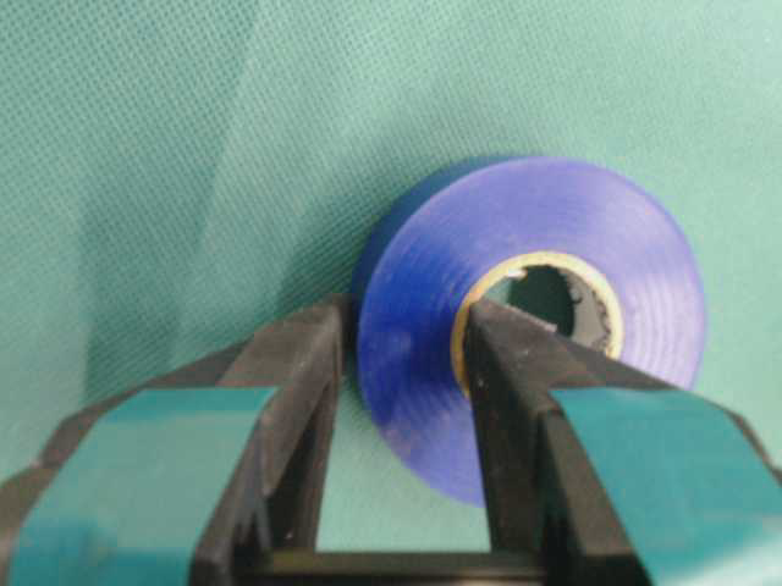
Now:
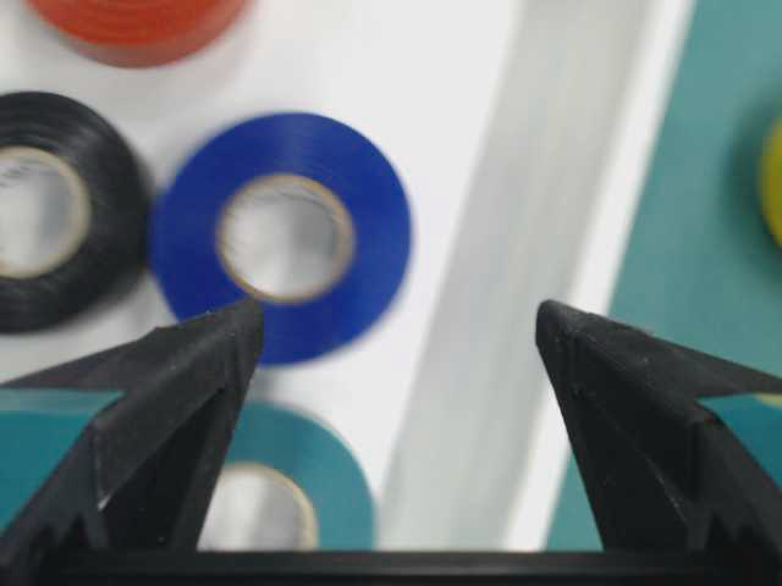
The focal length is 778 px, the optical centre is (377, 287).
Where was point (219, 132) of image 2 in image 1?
out of view
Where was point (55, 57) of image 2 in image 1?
out of view
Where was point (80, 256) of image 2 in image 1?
out of view
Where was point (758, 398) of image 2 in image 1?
on the gripper
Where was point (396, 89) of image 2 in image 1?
out of view
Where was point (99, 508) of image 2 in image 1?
on the gripper
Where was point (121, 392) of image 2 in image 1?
on the gripper
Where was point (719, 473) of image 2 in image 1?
on the gripper
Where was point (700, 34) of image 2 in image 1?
out of view
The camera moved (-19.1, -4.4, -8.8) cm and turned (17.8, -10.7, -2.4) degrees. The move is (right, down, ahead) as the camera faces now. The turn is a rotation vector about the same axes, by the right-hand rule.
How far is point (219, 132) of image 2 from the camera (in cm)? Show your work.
In image 1: out of view, so can't triangulate
Depth by eye ≈ 21.5 cm
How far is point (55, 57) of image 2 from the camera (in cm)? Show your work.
In image 1: out of view, so can't triangulate
Depth by eye ≈ 23.5 cm
